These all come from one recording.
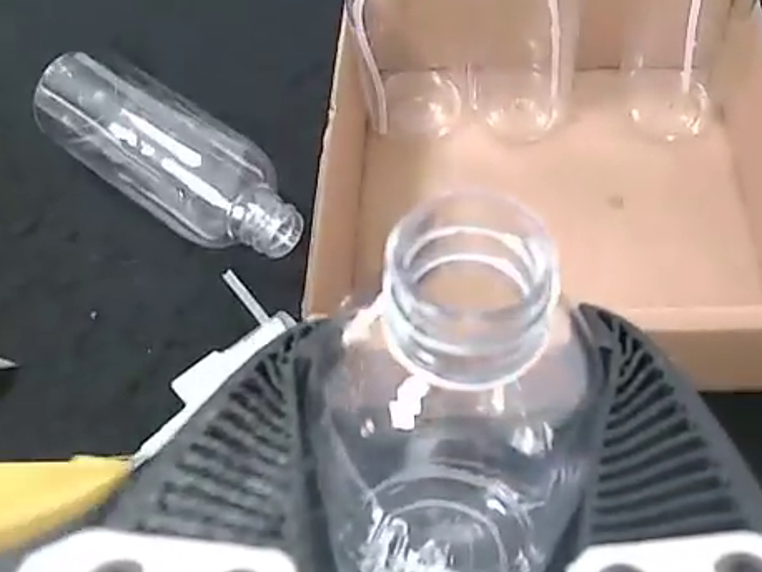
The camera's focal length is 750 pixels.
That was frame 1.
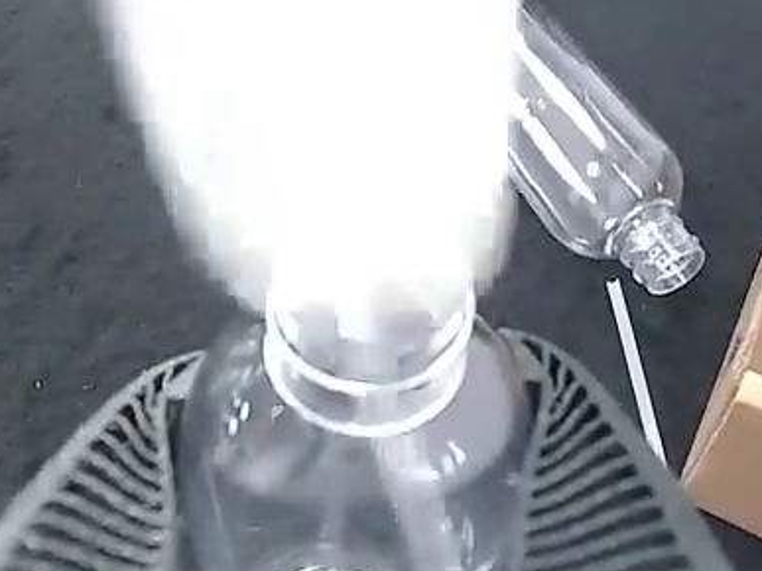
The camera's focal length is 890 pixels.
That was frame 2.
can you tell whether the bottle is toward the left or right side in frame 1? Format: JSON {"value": "left"}
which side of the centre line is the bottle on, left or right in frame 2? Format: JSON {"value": "right"}
